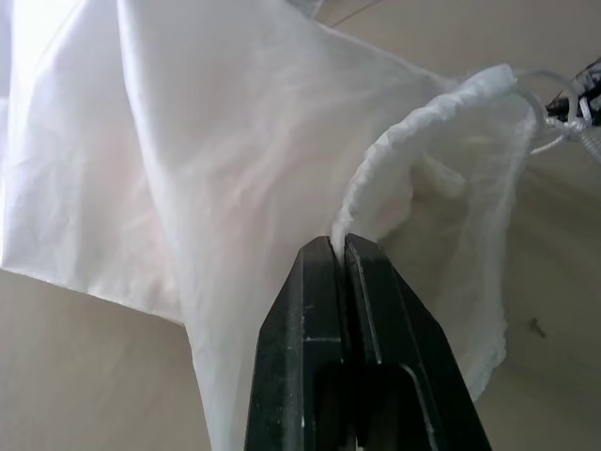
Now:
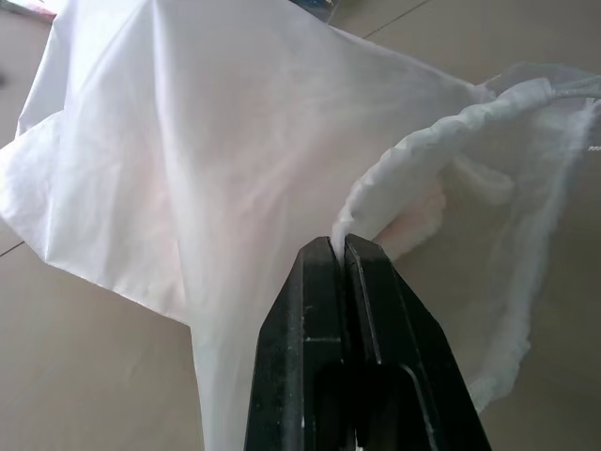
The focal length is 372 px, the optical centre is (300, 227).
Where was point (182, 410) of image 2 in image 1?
[169, 409]
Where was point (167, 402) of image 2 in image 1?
[153, 401]
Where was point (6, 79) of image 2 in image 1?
out of view
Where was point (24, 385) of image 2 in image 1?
out of view
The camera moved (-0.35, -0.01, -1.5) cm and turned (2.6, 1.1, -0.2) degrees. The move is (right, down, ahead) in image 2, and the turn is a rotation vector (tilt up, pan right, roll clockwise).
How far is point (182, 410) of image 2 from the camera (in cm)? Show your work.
Same point in image 1: (169, 409)
Lens distortion: small
Without the rotation = (169, 409) rotated by (-2.6, -1.1, 0.2) degrees = (157, 431)
Shift in x = 157 - 182 = -25 px
Pixels from centre = 157 - 300 = -143 px
Depth = (focal length * move right - pixels from centre * move ahead) / shift = (372 * (-0.35) - (-143) * (-1.5)) / (-25) = (-130.2 - 214.5) / (-25) = -344.7 / (-25) = 13.8 cm
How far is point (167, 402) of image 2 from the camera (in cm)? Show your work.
Same point in image 1: (153, 401)
Lens distortion: small
Without the rotation = (153, 401) rotated by (-2.6, -1.1, 0.2) degrees = (141, 423)
Shift in x = 141 - 167 = -26 px
Pixels from centre = 141 - 300 = -159 px
Depth = (focal length * move right - pixels from centre * move ahead) / shift = (372 * (-0.35) - (-159) * (-1.5)) / (-26) = (-130.2 - 238.5) / (-26) = -368.7 / (-26) = 14.2 cm
